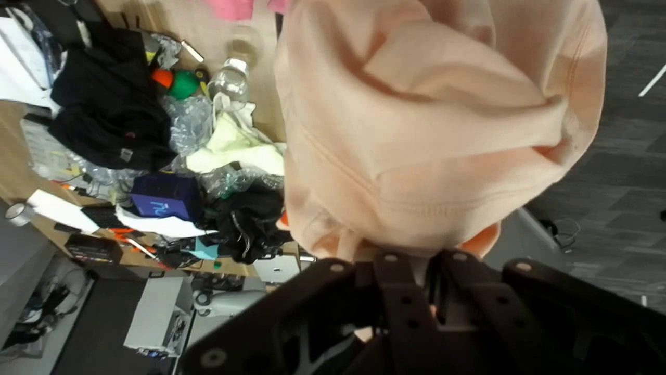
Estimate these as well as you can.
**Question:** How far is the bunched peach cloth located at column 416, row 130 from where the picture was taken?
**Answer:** 12.6 centimetres

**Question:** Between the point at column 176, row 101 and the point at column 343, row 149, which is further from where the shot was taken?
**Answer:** the point at column 176, row 101

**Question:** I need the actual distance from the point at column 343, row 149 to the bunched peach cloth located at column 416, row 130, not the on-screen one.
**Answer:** 2.8 centimetres

